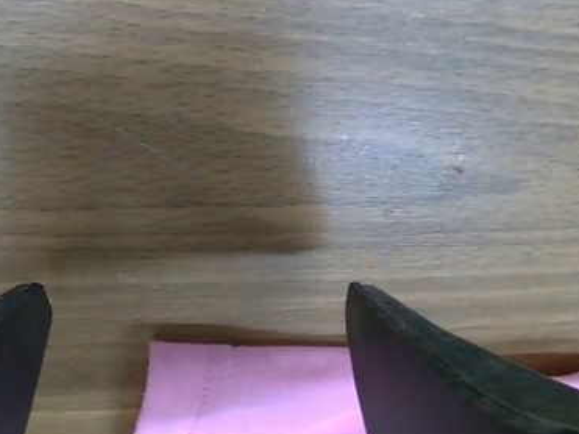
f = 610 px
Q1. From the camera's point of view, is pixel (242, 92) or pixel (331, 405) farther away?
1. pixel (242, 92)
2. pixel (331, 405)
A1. 2

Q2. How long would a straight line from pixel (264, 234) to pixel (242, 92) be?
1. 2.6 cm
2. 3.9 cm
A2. 2

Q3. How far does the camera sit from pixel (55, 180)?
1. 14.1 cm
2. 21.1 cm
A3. 1

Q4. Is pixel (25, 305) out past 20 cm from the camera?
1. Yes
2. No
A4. 2

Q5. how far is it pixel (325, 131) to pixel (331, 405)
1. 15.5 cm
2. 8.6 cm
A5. 2

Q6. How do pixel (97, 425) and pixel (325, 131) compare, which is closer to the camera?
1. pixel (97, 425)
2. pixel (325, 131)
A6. 2

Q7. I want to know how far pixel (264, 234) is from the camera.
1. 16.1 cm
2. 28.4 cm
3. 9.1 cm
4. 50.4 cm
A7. 1

